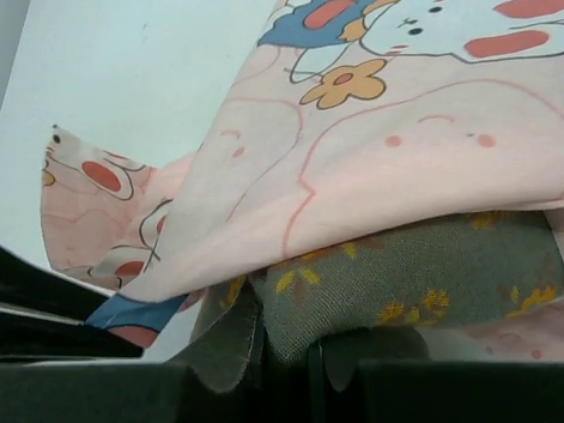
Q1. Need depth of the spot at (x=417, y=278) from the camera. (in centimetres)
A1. 10.2

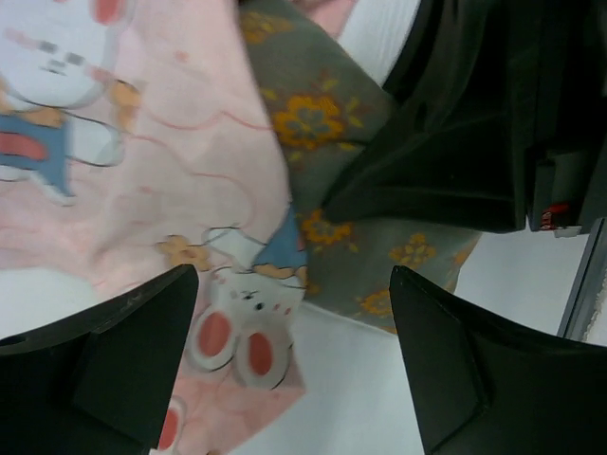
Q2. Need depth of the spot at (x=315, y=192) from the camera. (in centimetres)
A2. 15.5

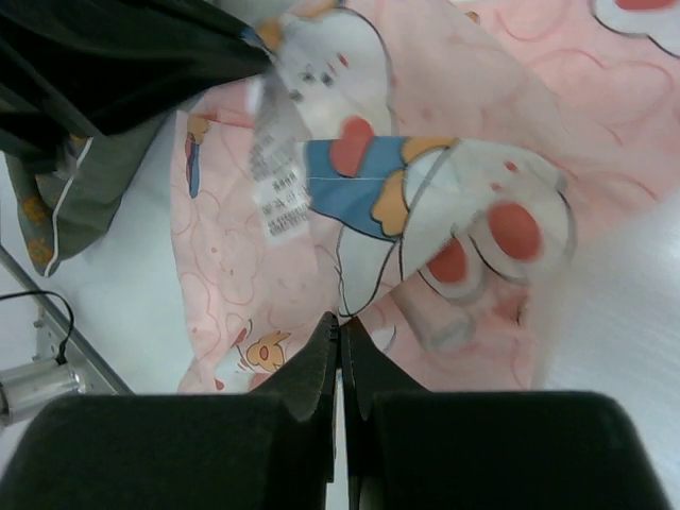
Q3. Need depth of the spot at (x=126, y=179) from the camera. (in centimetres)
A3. 39.2

